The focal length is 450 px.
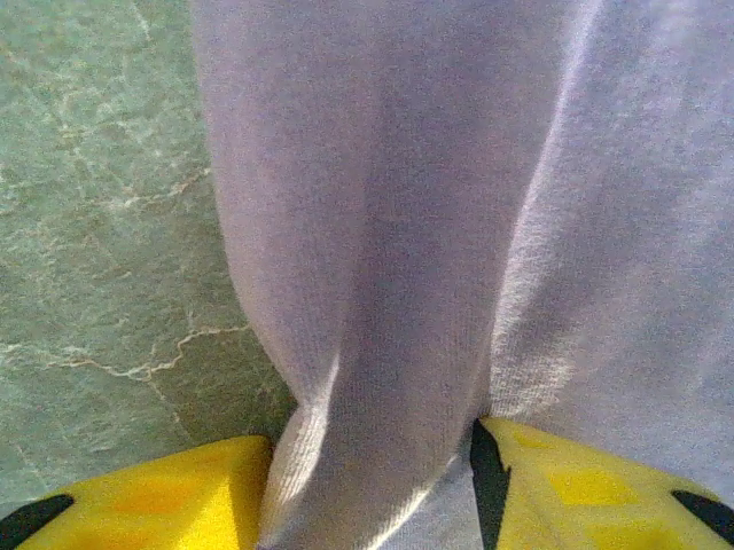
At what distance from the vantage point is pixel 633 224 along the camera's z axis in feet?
0.27

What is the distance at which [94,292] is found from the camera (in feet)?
0.25

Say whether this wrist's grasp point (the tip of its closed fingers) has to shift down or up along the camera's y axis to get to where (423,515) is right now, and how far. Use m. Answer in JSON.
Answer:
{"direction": "down", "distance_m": 0.021}

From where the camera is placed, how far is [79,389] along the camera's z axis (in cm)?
8.4

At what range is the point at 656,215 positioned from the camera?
0.269 ft

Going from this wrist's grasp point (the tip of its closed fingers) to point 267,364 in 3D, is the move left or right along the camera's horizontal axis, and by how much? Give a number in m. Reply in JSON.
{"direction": "left", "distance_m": 0.019}

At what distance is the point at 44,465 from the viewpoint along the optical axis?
9.0cm

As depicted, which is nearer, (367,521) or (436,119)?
(436,119)

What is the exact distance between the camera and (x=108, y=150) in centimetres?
6.8

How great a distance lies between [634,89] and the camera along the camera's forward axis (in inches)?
2.89

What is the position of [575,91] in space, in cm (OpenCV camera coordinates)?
(3.5, -3.0, 7.3)

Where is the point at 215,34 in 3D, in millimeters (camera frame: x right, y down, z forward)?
(-21, -34, 63)

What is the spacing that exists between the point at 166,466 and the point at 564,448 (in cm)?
6.7

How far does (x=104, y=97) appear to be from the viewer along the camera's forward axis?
0.214 feet

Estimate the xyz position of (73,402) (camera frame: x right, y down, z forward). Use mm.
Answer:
(-55, 24, 85)

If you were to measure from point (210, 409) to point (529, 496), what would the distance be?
59 mm

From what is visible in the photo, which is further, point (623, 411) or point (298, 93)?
point (623, 411)

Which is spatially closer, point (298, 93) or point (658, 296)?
point (298, 93)

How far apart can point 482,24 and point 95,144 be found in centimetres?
6.1

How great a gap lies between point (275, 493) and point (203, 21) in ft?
0.27

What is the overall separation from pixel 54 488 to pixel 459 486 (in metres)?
0.09

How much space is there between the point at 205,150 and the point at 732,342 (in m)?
0.11

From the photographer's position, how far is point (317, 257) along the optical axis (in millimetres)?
76

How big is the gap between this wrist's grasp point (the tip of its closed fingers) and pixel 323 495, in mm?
15

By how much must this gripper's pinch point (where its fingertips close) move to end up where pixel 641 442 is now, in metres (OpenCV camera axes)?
(0.063, 0.004, 0.009)
